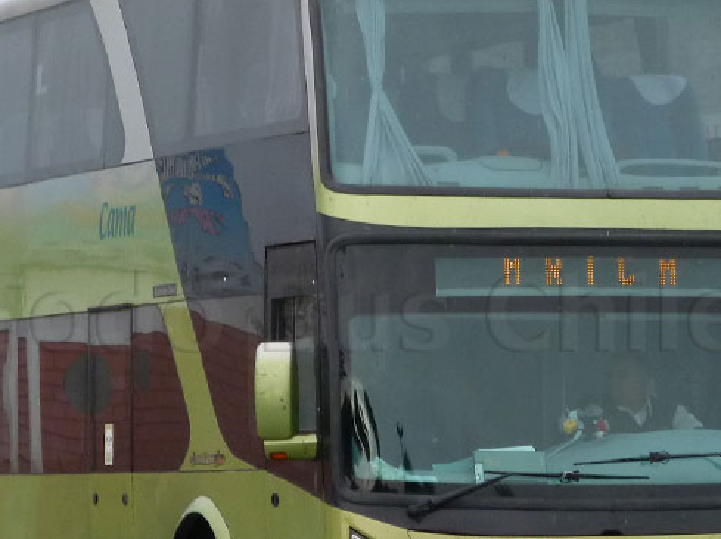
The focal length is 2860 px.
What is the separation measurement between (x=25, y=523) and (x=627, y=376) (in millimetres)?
4897

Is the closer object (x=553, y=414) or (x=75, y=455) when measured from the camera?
(x=553, y=414)

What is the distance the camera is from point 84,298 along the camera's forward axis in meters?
15.7

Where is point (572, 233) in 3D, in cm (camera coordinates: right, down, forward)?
(96, -16, 1296)

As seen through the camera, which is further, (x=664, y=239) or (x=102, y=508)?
(x=102, y=508)

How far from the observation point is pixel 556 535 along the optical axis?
12.6 m

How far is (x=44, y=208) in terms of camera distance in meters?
16.3

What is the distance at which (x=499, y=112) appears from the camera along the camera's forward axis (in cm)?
1311

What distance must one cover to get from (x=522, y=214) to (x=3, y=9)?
17.5 feet

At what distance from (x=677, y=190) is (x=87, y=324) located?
12.8 feet

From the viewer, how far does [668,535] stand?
41.8 ft

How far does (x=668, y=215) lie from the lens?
13113 millimetres

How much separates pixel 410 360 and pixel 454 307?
0.32m

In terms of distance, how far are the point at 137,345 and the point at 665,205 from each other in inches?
127

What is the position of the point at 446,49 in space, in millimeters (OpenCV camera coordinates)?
(393, -1014, 13199)

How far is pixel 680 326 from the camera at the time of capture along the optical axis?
42.5ft

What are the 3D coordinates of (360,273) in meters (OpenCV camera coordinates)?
(0.00, 0.02, 12.76)

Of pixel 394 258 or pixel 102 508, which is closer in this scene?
pixel 394 258

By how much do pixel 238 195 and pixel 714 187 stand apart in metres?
2.33

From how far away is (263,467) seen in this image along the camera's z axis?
13467 mm

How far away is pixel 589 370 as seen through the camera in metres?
12.8
